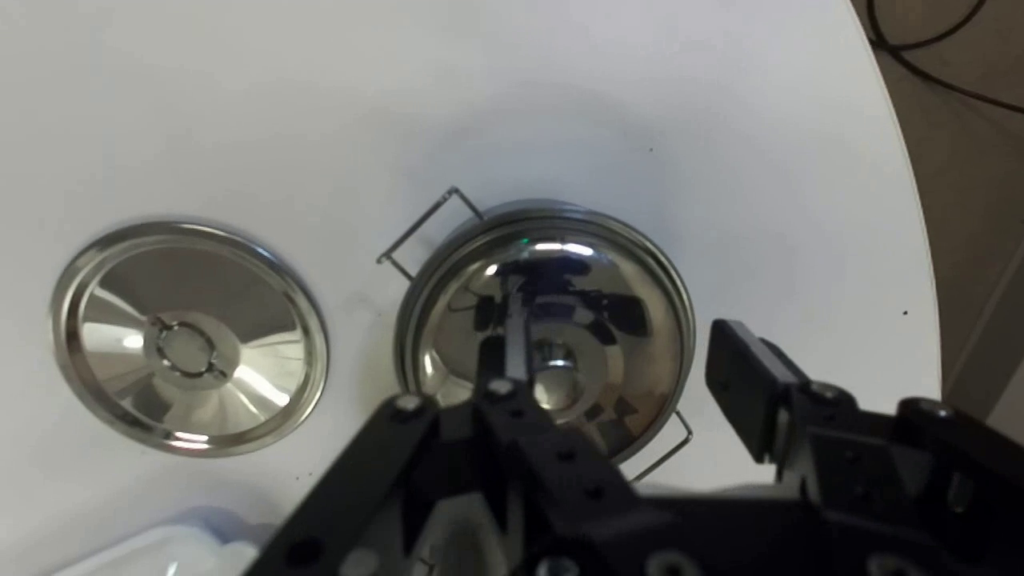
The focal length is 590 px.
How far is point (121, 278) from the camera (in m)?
0.215
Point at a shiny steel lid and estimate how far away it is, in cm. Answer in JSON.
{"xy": [190, 341], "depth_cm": 22.6}
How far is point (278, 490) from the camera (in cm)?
25.8
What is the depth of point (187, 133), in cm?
20.0
